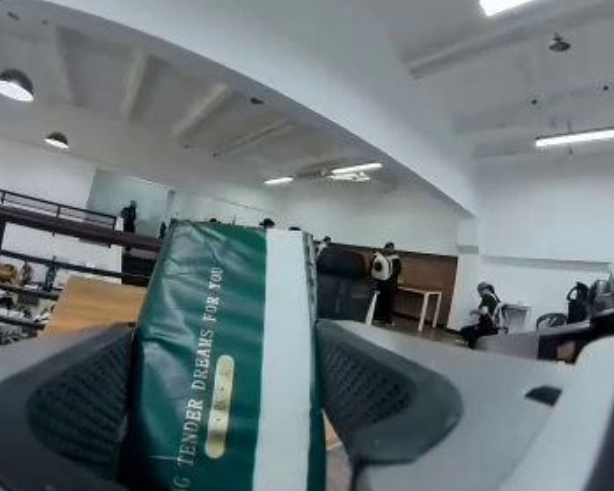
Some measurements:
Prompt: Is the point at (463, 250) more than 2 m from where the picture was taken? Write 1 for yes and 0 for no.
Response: 1

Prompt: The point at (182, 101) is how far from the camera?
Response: Approximately 4.35 m.

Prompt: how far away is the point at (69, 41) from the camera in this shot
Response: Approximately 2.19 m.

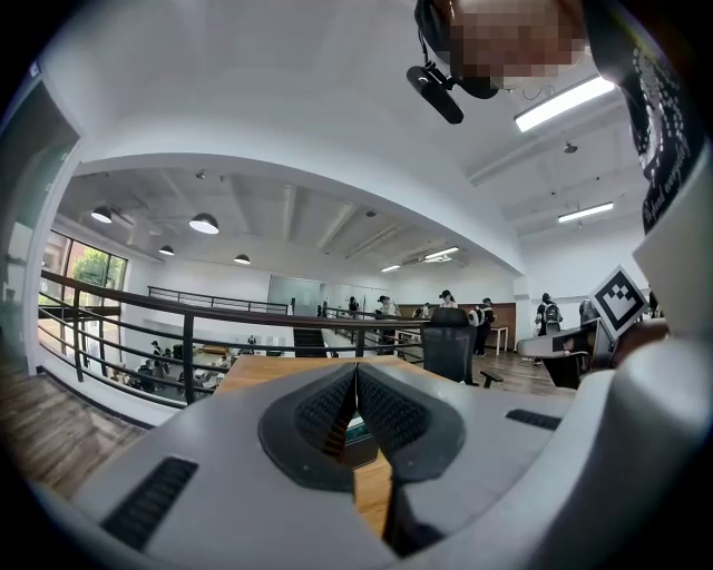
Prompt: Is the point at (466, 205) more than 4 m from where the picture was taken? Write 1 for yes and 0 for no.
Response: 0

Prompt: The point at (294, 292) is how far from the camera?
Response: Approximately 6.06 m.

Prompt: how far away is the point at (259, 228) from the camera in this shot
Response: Approximately 5.23 m.

